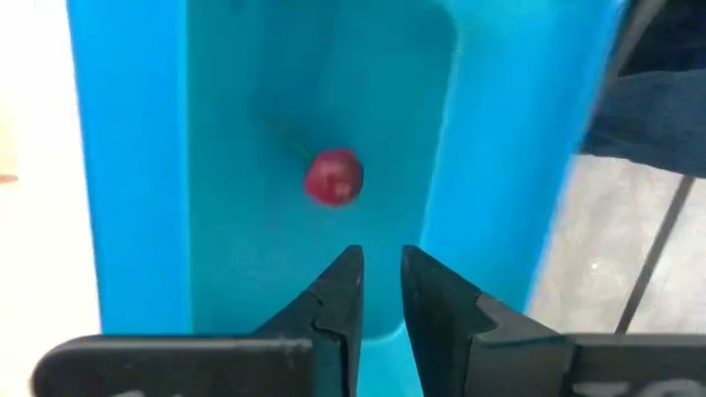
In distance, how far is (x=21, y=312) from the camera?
0.145 m

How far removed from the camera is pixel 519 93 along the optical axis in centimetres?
12.1

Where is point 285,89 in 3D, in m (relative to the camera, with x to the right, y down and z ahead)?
(-0.028, -0.045, 0.144)

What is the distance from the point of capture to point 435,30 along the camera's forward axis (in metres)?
0.150

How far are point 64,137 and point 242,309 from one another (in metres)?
0.100

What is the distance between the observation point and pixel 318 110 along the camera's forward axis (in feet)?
0.495

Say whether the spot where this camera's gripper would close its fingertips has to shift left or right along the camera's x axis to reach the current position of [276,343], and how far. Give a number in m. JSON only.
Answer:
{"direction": "left", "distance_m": 0.018}

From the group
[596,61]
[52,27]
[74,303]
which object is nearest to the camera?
[596,61]

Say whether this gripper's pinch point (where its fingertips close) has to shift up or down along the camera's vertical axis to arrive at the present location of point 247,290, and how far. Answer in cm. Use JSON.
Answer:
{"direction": "down", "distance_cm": 2.3}

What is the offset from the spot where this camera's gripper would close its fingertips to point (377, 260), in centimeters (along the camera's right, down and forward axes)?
(0.1, 1.1, 7.1)

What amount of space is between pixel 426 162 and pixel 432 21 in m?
0.061

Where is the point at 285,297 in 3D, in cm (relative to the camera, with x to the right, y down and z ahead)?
(-3.4, 4.6, 17.4)

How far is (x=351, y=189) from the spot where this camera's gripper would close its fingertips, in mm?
45

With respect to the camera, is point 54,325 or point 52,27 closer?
point 52,27

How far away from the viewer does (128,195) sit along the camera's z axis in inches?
3.58

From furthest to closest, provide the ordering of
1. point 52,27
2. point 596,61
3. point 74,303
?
point 74,303 > point 52,27 > point 596,61

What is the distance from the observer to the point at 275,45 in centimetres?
13.8

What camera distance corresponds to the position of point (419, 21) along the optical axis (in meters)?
0.148

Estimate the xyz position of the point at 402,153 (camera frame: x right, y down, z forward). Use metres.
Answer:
(0.022, -0.022, 0.167)

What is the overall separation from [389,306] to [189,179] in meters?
0.117

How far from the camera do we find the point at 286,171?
15.5 cm

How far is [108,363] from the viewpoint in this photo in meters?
0.035

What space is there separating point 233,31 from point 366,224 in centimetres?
9.9

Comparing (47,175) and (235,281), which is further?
(235,281)

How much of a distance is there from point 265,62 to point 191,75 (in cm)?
2.8

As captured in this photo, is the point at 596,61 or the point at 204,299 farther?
the point at 204,299

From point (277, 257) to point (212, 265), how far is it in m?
0.029
